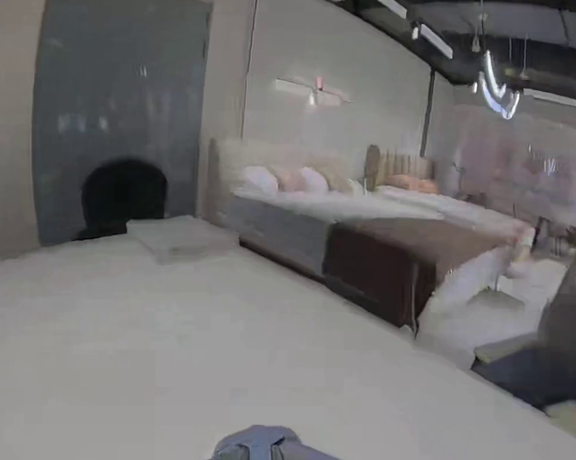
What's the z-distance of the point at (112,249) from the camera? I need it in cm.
102.9 cm
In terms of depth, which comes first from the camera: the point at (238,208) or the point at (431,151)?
the point at (238,208)
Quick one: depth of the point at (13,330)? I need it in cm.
49.9 cm
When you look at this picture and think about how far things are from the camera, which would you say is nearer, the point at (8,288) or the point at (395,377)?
the point at (395,377)
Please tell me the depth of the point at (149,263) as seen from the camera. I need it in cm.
93.2 cm
